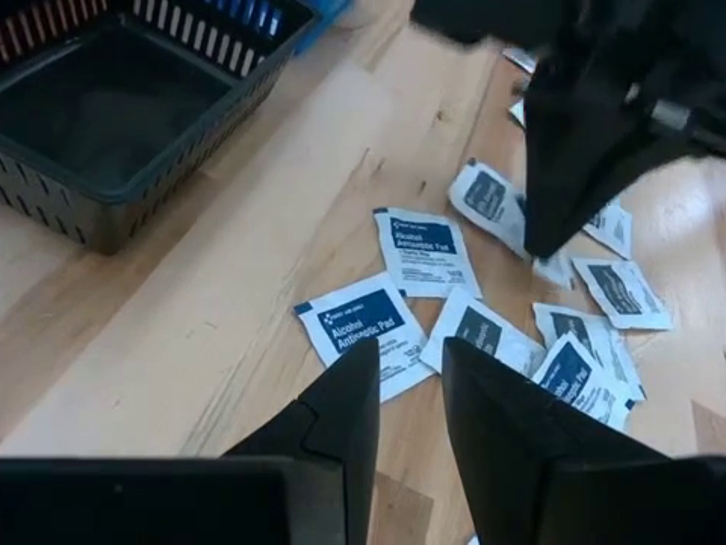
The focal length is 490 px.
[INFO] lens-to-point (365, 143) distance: 0.274 meters
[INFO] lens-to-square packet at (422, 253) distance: 0.241 meters
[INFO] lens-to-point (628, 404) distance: 0.235 meters
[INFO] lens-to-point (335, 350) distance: 0.193 meters
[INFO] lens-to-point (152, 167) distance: 0.142 meters
